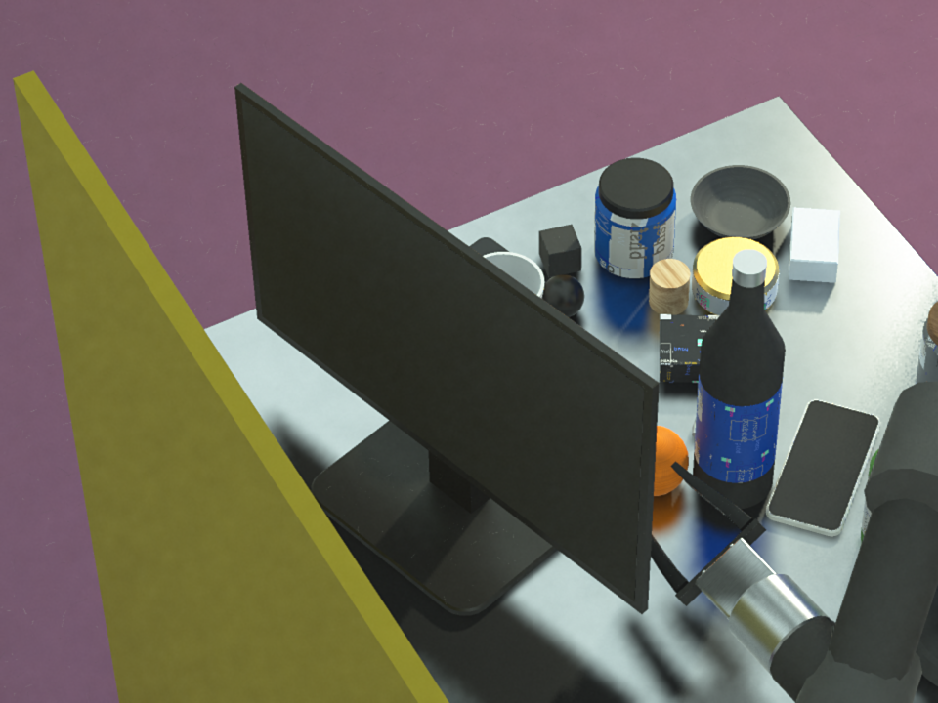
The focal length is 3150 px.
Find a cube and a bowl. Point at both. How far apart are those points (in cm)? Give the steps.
Cube: pixel (560, 250), depth ≈ 311.7 cm
Bowl: pixel (740, 201), depth ≈ 320.0 cm
Gap in the image plane ≈ 19.2 cm
Depth gap = 320.0 − 311.7 = 8.3 cm
Total distance = √(gap in the image plane² + depth gap²) = √(19.2² + 8.3²) = 20.9 cm
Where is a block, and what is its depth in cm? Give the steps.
Position in the image: (814, 245)
Edges: (791, 244), (839, 246)
Size in pixels = √((839 − 791)² + (246 − 244)²) = 48 px
Actual size ≈ 4.7 cm
Distance = focal length × actual size ÷ size in pixels = 3150 × 4.7 ÷ 48 = 308.4 cm
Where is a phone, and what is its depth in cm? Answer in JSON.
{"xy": [823, 468], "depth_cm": 296.5}
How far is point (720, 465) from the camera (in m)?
2.900
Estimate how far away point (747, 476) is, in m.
2.910
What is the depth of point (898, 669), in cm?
264.4
